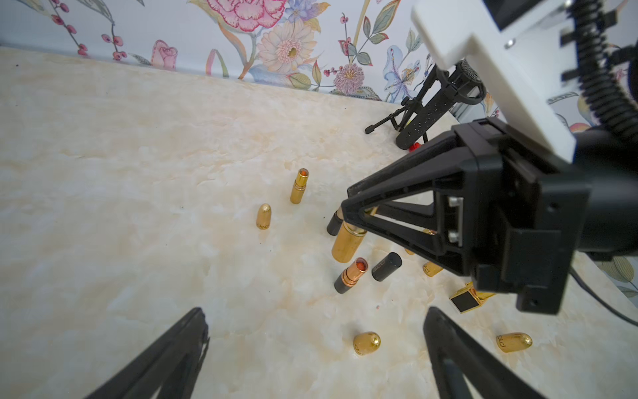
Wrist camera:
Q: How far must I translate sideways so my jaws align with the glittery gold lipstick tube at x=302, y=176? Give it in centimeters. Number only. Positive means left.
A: +1.9
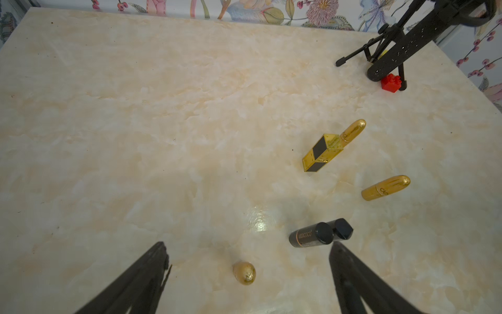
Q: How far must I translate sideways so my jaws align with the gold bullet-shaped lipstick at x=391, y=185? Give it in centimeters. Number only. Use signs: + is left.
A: -19.6
